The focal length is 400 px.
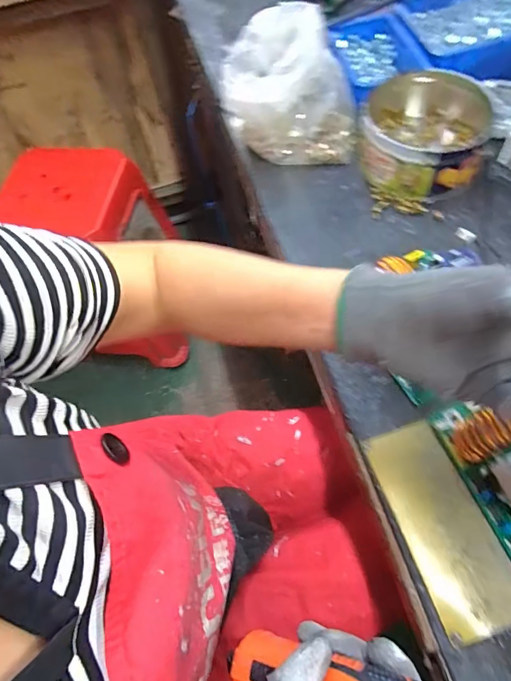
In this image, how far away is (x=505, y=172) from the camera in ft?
1.705

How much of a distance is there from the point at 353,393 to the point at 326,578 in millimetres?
204

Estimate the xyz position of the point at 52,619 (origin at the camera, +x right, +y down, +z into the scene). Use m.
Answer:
(-0.102, 0.142, 0.193)

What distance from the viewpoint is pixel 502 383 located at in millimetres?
225

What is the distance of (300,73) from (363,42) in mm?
206

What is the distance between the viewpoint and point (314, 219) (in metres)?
0.528

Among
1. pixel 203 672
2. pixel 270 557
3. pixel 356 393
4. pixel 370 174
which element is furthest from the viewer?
pixel 370 174

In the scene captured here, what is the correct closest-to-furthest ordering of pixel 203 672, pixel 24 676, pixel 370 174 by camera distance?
1. pixel 24 676
2. pixel 203 672
3. pixel 370 174

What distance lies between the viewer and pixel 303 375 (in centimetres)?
123.9

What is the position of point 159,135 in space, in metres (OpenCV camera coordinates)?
(-0.299, -0.641, 1.454)

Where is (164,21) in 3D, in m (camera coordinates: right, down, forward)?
(-0.213, -0.764, 1.145)

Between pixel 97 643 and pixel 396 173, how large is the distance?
0.521 meters

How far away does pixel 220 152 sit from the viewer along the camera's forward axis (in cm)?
146.4

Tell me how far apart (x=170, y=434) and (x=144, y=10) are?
1090 mm

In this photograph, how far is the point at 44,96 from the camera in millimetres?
1327

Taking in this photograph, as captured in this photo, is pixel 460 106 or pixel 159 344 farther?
pixel 159 344

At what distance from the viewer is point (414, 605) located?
0.288 metres

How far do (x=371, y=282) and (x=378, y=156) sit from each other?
319mm

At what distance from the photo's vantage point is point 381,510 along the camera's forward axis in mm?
327

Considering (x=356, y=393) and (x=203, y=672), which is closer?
(x=203, y=672)

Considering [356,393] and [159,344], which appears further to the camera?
[159,344]

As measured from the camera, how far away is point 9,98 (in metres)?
1.299

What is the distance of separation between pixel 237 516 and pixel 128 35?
1267 millimetres
